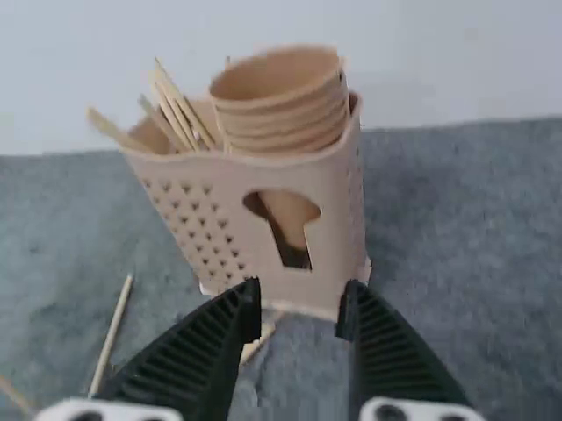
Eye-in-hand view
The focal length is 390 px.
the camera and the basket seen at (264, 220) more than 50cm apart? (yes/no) No.
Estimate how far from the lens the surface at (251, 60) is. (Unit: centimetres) The depth is 23.5cm.
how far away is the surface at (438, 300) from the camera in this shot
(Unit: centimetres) 30.6cm.
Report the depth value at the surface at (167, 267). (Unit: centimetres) 38.2cm or so.
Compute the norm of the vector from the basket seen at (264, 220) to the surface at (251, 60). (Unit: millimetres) Roughly 97mm.
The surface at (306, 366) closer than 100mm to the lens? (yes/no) No.
